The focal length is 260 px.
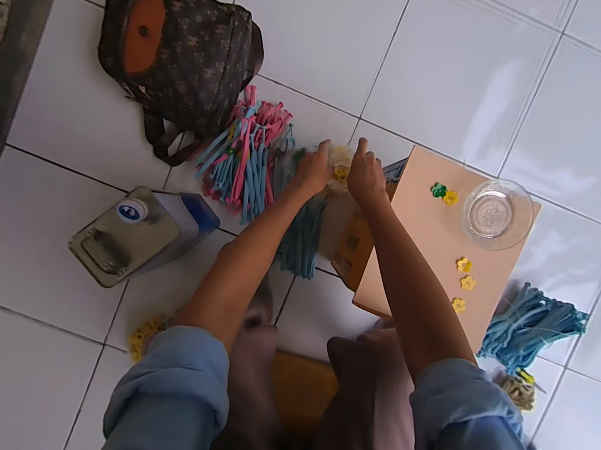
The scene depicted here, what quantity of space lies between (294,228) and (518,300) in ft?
1.950

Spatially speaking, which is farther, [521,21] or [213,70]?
[521,21]

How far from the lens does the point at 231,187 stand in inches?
23.83

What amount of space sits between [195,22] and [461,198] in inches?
22.57

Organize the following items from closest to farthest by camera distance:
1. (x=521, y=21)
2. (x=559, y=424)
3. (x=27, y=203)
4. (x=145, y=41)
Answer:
(x=145, y=41) < (x=521, y=21) < (x=27, y=203) < (x=559, y=424)

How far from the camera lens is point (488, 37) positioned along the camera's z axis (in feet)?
2.119

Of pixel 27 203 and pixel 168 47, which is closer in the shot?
pixel 168 47

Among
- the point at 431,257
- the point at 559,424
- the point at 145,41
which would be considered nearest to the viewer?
the point at 431,257

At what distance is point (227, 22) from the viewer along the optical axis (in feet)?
1.645

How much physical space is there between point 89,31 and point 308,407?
3.327 feet

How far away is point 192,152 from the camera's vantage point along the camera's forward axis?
62.5 cm

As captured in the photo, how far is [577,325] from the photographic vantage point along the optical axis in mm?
577

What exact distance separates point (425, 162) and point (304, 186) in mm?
201

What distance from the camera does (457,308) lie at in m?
0.431

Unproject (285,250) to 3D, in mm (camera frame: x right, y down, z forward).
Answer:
(-37, 65, 669)

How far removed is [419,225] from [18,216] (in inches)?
39.31

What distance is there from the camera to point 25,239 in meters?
0.731

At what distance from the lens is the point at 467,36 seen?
0.673m

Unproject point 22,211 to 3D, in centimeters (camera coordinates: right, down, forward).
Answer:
(-75.6, -3.7, 70.4)

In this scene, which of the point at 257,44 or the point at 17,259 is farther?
the point at 17,259

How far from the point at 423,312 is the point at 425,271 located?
0.050 m

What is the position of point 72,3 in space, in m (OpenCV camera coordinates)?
(-0.547, -0.532, 0.622)

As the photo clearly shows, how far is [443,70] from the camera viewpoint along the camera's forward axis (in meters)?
0.737
